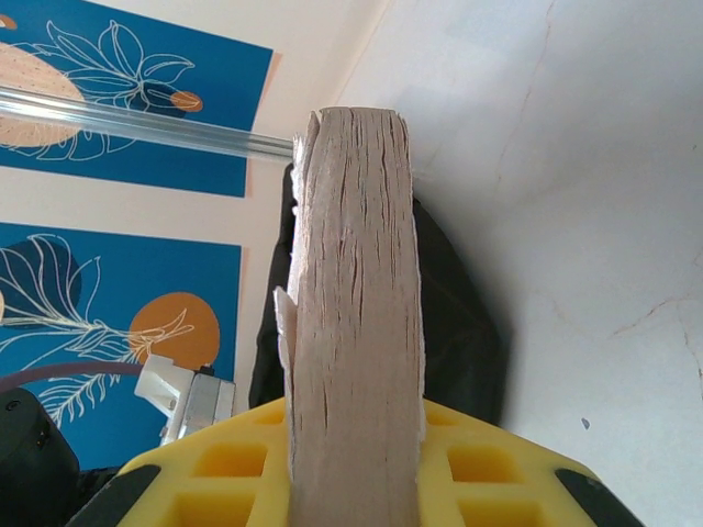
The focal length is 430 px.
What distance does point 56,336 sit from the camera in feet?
2.39

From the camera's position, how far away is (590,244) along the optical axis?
0.827 feet

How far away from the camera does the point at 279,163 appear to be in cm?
97.5

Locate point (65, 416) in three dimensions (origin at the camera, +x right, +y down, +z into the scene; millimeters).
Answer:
(-459, 252, 692)

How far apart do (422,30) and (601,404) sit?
0.43 metres

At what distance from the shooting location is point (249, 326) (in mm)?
847

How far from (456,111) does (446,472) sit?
0.39 m

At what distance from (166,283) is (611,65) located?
77.1 cm

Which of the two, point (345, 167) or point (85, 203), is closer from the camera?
point (345, 167)

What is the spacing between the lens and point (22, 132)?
802mm

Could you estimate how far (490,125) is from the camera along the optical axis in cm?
35.3

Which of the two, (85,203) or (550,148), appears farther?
(85,203)

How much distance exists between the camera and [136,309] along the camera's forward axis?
0.79 meters

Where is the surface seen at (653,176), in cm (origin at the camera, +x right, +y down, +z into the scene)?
(15.8, -4.4, 22.0)

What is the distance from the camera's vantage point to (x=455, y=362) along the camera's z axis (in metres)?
0.32

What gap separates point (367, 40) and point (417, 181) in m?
0.35

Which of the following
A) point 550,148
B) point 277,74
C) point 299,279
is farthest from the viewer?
point 277,74

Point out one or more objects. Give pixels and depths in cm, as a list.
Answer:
- backpack (456,318): 32.5 cm
